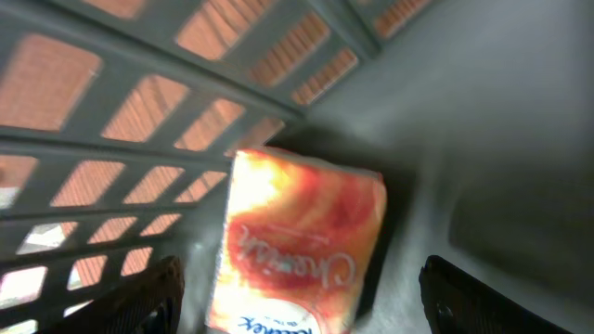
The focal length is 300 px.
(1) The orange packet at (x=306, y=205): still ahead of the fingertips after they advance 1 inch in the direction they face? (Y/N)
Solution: N
